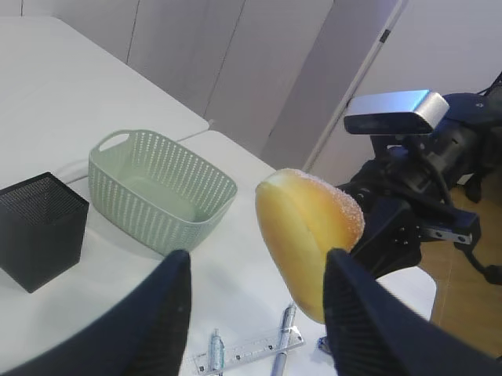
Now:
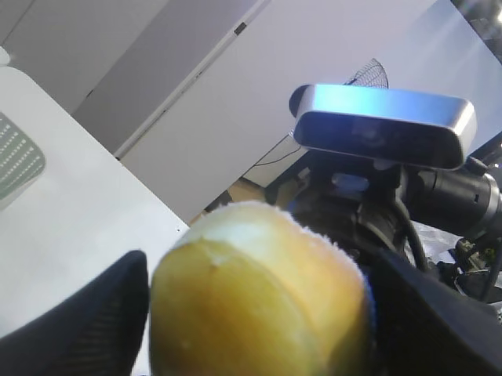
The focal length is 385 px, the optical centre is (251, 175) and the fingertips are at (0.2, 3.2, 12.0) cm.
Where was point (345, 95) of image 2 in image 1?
[367, 103]
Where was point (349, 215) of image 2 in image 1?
[380, 170]
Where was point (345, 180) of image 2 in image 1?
[395, 149]
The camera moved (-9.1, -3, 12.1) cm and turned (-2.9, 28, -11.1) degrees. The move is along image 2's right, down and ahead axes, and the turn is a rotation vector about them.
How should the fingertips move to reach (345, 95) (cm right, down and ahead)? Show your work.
Same point in image 1: (367, 103)
Lens distortion: small
With the camera's turn undone = (367, 103) rotated by (2.9, -28, 11.1) degrees = (189, 90)
Disparity in x = 189 - 345 = -156 px
Pixels from centre = 189 - 251 = -62 px
Depth = (focal length * move right - pixels from centre * move ahead) / disparity = (385 * (-9.1) - (-62) * 12.1) / (-156) = (-3503.5 - (-750.2)) / (-156) = -2753.3 / (-156) = 17.6 cm
Right of the camera = (x - centre x) * depth / focal length = (345 - 251) * 17.6 / 385 = 4.3 cm
Down from the camera = (y - centre y) * depth / focal length = (95 - 175) * 17.6 / 385 = -3.7 cm
Offset = (right, down, depth) - fingertips = (4.3, -3.7, 17.6) - (0.2, 3.2, 12.0) = (4.1, -6.9, 5.6) cm
If I closed now, would that point be between the fingertips? no
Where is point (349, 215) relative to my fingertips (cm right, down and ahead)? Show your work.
Same point in image 1: (380, 170)
Lens distortion: small
With the camera's turn undone = (380, 170) rotated by (2.9, -28, 11.1) degrees = (188, 157)
Disparity in x = 188 - 349 = -161 px
Pixels from centre = 188 - 251 = -63 px
Depth = (focal length * move right - pixels from centre * move ahead) / disparity = (385 * (-9.1) - (-63) * 12.1) / (-161) = (-3503.5 - (-762.3)) / (-161) = -2741.2 / (-161) = 17.0 cm
Right of the camera = (x - centre x) * depth / focal length = (349 - 251) * 17.0 / 385 = 4.3 cm
Down from the camera = (y - centre y) * depth / focal length = (215 - 175) * 17.0 / 385 = 1.8 cm
Offset = (right, down, depth) - fingertips = (4.3, 1.8, 17.0) - (0.2, 3.2, 12.0) = (4.1, -1.4, 5.0) cm
If I closed now, would that point be between the fingertips? no
